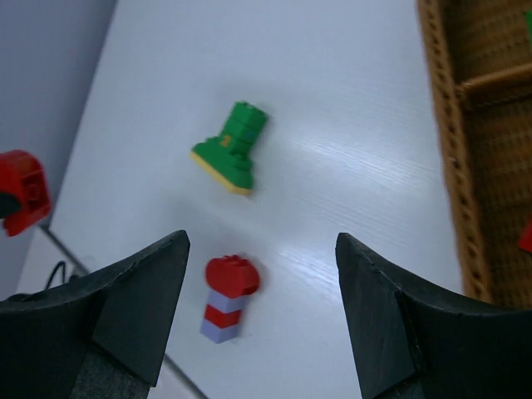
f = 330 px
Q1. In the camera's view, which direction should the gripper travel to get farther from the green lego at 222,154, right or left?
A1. right

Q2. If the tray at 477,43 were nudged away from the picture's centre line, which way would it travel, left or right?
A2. right

